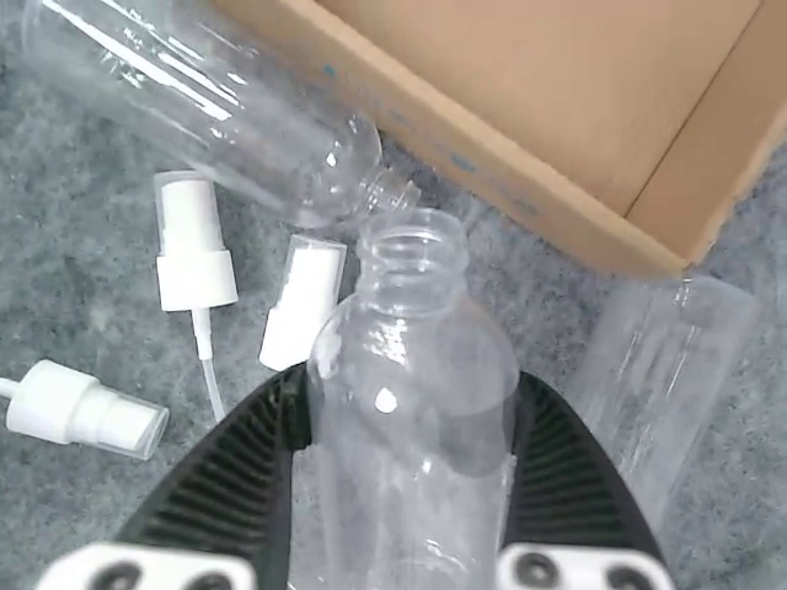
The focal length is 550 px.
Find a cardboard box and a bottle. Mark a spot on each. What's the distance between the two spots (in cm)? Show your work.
Cardboard box: pixel (616, 123), depth ≈ 19.4 cm
Bottle: pixel (413, 374), depth ≈ 11.3 cm
Difference across the image ≈ 10.5 cm
Depth difference = 19.4 - 11.3 = 8.1 cm
Straight-line distance = √(difference across the image² + depth difference²) = √(10.5² + 8.1²) = 13.3 cm
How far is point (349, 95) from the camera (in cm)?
16.3
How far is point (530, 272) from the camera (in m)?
0.20
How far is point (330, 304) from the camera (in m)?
0.17
